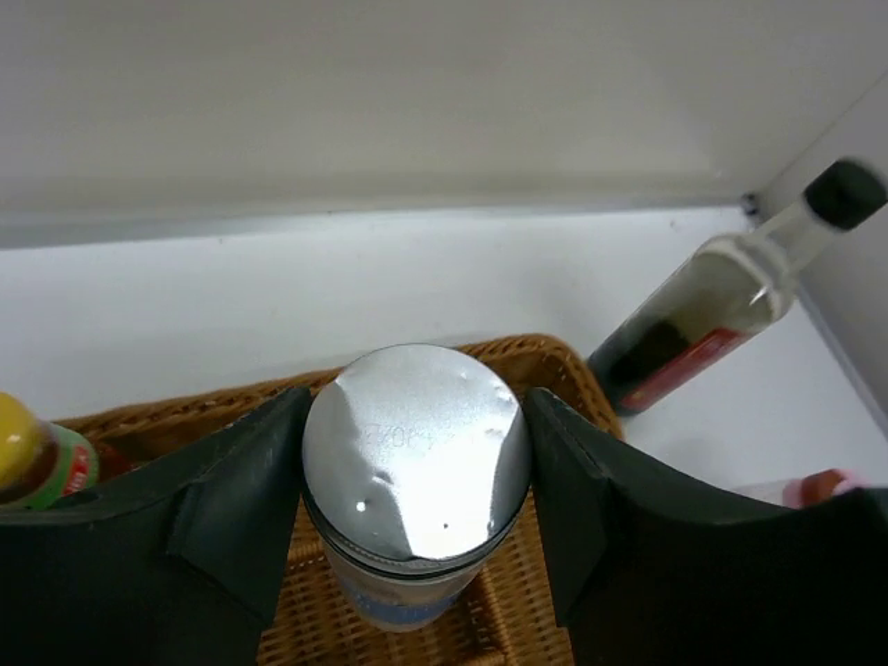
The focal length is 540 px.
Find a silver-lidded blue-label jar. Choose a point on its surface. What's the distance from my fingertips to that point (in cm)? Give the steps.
Where the fingertips would meet: pixel (416, 401), depth ≈ 14.9 cm
Silver-lidded blue-label jar: pixel (418, 443), depth ≈ 13.7 cm
Ahead = object depth - fingertip depth = 13.7 - 14.9 = -1.2 cm
Right of the fingertips ≈ 0.1 cm
Down from the fingertips ≈ 0.9 cm
Distance = √(ahead² + right² + down²) = √((-1.2)² + 0.1² + 0.9²) = 1.5 cm
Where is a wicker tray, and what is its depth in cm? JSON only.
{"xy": [501, 623], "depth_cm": 32.1}
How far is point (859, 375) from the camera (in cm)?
56.0
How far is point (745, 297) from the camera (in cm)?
32.0
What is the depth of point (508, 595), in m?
0.36
